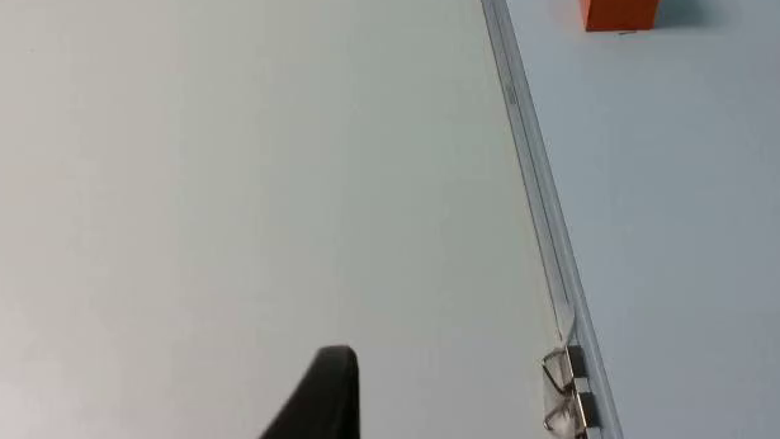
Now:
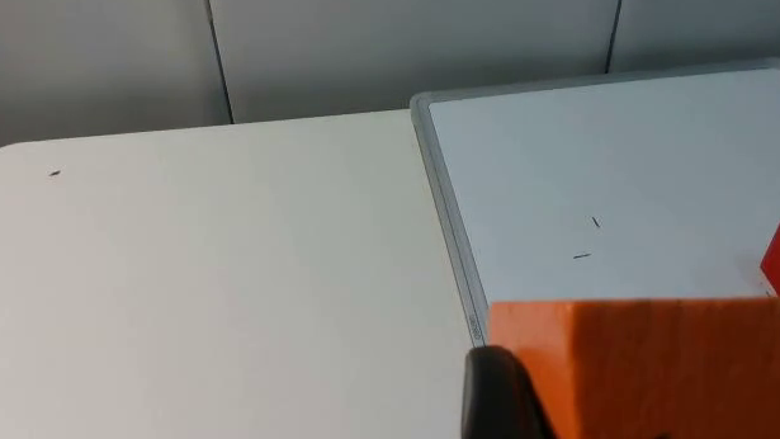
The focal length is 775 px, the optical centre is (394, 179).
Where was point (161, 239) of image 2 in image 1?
[199, 9]
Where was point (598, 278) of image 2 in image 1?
[644, 54]
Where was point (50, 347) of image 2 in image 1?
[91, 98]
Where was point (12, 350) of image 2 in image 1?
[54, 100]
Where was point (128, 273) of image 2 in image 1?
[166, 38]
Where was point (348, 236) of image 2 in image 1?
[387, 13]
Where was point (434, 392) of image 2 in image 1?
[469, 151]
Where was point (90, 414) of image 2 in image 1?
[131, 156]
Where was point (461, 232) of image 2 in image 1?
[504, 10]
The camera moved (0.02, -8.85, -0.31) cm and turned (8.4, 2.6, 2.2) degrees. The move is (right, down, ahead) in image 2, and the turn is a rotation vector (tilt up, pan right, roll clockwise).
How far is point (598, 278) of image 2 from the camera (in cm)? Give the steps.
In image 1: (644, 54)
Lens distortion: small
With the camera's turn undone = (644, 54) rotated by (-8.4, -2.6, -2.2) degrees = (600, 161)
Shift in y = 161 - 278 = -117 px
Pixels from centre = 161 - 179 = -18 px
Depth = (focal length * move down - pixels from centre * move ahead) / shift = (775 * (-8.85) - (-18) * (-0.31)) / (-117) = (-6858.75 - 5.58) / (-117) = -6864.33 / (-117) = 58.7 cm
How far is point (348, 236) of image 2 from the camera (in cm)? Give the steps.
In image 1: (387, 13)
Lens distortion: small
With the camera's turn undone = (387, 13) rotated by (-8.4, -2.6, -2.2) degrees = (348, 130)
Shift in y = 130 - 236 = -106 px
Pixels from centre = 130 - 179 = -49 px
Depth = (focal length * move down - pixels from centre * move ahead) / shift = (775 * (-8.85) - (-49) * (-0.31)) / (-106) = (-6858.75 - 15.19) / (-106) = -6873.94 / (-106) = 64.8 cm
